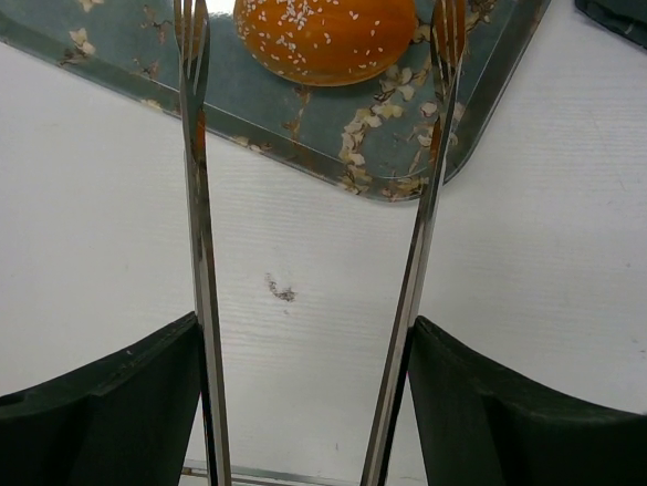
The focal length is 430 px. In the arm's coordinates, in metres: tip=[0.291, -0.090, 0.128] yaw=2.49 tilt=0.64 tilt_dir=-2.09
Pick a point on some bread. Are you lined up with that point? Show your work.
Bread: at (326, 39)
Going straight down, the gripper lands at: (332, 253)
Offset right in the picture ≈ 0.001 m
Offset up in the picture ≈ 0.104 m
Picture right, in the arm's axes = (cos(yaw), sin(yaw)) = (cos(2.49), sin(2.49)) = (-0.795, 0.606)
Picture up, in the arm's axes = (-sin(yaw), cos(yaw)) = (-0.606, -0.795)
Move = offset right × picture right + offset up × picture up = 0.001 × (-0.795, 0.606) + 0.104 × (-0.606, -0.795) = (-0.064, -0.082) m
Target = tip + move = (0.291, -0.090) + (-0.064, -0.082) = (0.227, -0.172) m
Distance to move = √((-0.064)² + (-0.082)²) = 0.104 m
Lined up (within 0.02 m)? 0.104 ≥ 0.02, so no
